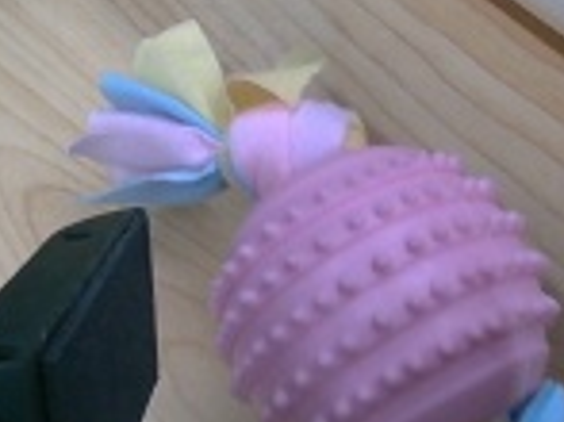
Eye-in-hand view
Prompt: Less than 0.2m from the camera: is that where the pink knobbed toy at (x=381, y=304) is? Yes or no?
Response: Yes.

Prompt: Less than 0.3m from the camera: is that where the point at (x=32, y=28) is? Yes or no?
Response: Yes.

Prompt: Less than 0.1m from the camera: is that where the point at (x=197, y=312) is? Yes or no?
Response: No.

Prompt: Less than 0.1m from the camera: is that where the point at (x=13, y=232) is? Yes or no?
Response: No.

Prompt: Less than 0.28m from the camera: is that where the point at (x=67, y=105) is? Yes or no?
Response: Yes.

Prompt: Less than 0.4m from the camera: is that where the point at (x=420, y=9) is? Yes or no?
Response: Yes.

